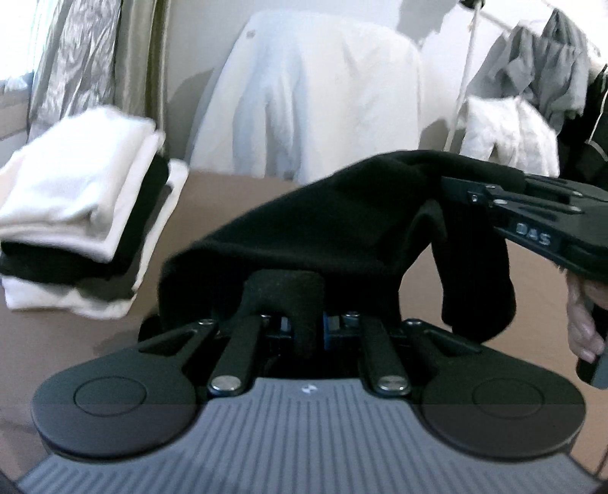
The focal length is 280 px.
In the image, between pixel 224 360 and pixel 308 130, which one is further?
pixel 308 130

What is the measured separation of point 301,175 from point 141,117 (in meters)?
0.78

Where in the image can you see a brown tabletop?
(57, 342)

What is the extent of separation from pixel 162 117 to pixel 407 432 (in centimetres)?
141.9

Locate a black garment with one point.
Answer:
[334,228]

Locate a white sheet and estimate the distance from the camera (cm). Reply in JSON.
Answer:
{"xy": [315, 103], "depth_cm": 84.7}

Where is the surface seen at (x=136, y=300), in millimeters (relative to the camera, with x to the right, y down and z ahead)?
(-248, 96, 352)

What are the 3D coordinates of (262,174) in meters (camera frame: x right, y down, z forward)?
(-0.158, -0.219, 1.004)

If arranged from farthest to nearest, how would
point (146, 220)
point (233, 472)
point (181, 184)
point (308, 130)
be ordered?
point (308, 130)
point (181, 184)
point (146, 220)
point (233, 472)

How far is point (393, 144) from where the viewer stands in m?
0.95

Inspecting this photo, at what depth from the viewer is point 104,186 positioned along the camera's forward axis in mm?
269

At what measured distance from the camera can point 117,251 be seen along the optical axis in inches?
11.86

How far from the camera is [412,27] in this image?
999mm

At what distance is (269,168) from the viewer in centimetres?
100.1

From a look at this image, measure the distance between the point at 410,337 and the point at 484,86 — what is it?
4.701ft

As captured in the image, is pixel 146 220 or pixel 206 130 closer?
pixel 146 220

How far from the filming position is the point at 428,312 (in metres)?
0.43

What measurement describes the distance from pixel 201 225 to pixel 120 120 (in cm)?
26.6

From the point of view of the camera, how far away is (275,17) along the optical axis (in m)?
0.79

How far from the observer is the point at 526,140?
89.5 cm
